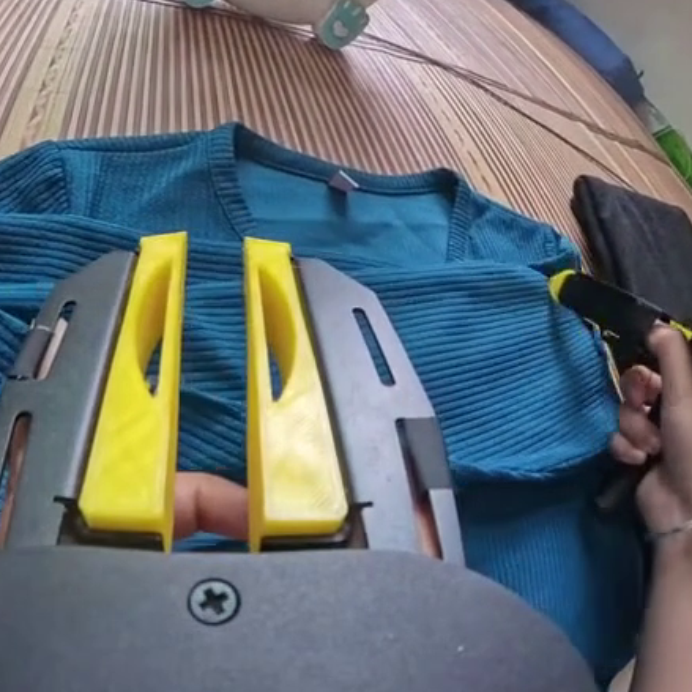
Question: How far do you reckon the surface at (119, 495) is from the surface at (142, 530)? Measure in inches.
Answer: ~0.3 inches

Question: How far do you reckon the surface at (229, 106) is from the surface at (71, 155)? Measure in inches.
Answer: ~7.0 inches

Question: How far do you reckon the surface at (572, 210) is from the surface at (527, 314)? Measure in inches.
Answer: ~11.4 inches

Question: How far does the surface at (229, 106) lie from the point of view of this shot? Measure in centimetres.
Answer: ~36.8 centimetres

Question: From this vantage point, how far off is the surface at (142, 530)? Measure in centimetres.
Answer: ~6.2 centimetres

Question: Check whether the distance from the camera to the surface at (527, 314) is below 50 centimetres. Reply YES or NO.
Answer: YES

